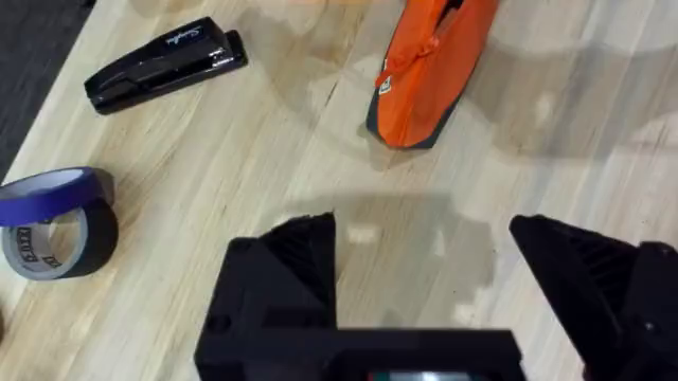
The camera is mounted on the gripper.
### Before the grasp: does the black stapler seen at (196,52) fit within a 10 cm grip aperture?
yes

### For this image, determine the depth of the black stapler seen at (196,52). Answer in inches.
About 15.9 in.

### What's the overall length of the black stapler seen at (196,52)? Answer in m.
It's 0.175 m long.

